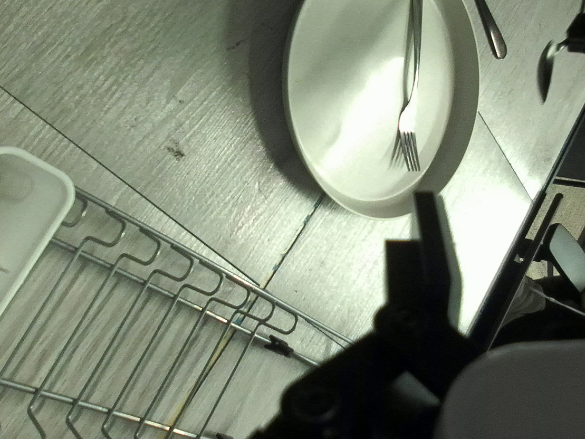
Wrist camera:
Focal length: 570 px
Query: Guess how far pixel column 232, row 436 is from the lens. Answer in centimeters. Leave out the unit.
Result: 51.0
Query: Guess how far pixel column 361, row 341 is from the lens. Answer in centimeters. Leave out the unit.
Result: 10.7
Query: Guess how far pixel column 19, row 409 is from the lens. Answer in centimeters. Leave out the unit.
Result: 40.2
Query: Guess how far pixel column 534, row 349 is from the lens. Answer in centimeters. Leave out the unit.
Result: 7.6
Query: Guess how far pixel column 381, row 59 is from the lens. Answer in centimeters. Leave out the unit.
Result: 54.0
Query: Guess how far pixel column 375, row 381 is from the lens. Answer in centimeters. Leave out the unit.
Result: 9.9
